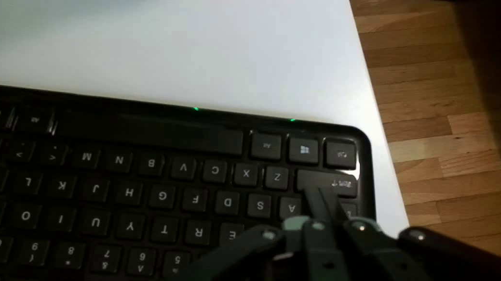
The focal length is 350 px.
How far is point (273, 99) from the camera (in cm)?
24.9
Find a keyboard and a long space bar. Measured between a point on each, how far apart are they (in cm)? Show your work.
Keyboard: pixel (101, 186), depth ≈ 20.5 cm
Long space bar: pixel (131, 129), depth ≈ 22.0 cm
Difference in the image plane ≈ 3.8 cm
Depth difference = 22.0 − 20.5 = 1.5 cm
Total distance = √(difference in the image plane² + depth difference²) = √(3.8² + 1.5²) = 4.1 cm
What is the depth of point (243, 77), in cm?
25.2
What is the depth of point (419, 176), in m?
1.011
